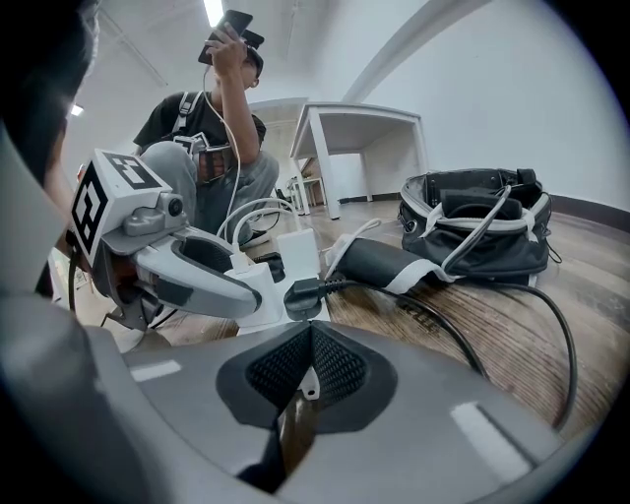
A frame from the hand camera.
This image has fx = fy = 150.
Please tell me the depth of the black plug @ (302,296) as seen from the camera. Somewhere near 13.3 cm.
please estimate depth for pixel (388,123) The camera is 96.3 cm from pixel (388,123).
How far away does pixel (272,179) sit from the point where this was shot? About 51.0 cm from the camera.
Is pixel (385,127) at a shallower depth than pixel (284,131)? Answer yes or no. Yes
